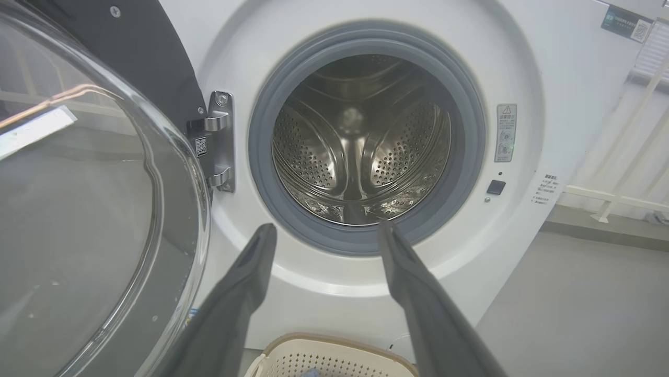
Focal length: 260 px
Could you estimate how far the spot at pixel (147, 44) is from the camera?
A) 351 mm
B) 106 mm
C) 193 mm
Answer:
C
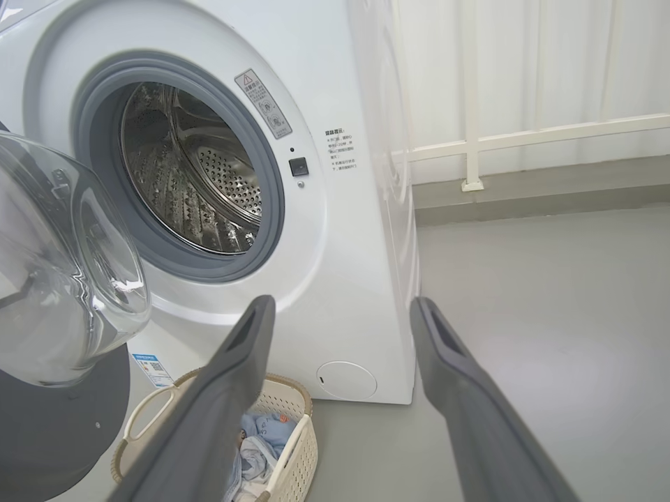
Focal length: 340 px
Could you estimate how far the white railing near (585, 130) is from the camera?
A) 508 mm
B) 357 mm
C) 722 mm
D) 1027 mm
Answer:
D
